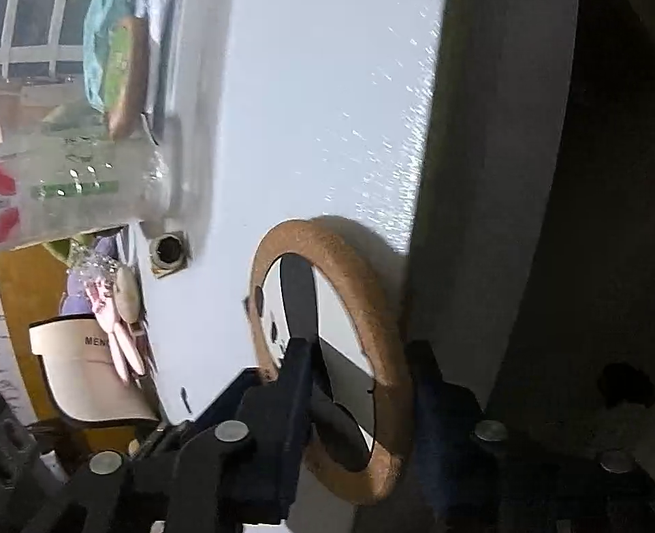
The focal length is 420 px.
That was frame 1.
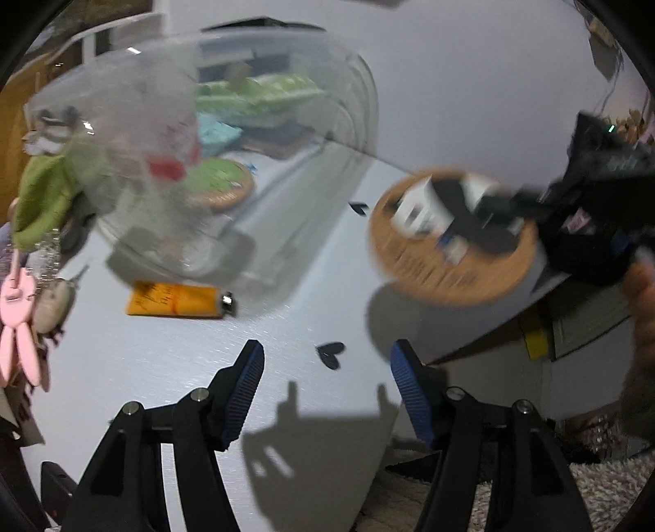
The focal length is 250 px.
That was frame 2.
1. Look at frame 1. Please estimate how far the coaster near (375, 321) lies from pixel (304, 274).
30 mm
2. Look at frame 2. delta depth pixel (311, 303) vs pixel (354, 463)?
70 mm
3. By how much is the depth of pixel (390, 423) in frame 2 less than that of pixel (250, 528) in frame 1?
94 mm
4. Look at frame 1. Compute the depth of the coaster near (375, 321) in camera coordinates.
101 mm
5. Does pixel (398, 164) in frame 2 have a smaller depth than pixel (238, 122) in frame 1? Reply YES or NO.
NO
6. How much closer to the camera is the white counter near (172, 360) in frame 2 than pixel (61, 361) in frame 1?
266 mm
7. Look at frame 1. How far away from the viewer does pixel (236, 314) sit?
208 mm
